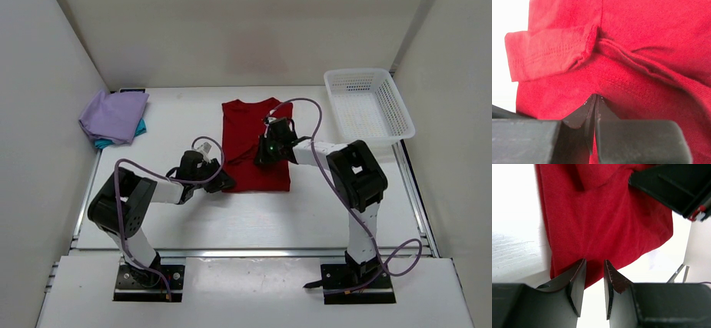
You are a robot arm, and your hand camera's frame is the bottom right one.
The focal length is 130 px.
Relative to the hand, does the red cloth at <605, 222> fall on the left or right? -> Right.
fingertips to the red cloth at <605, 222>, forward component along the approach axis only? -> ~4.4 centimeters.
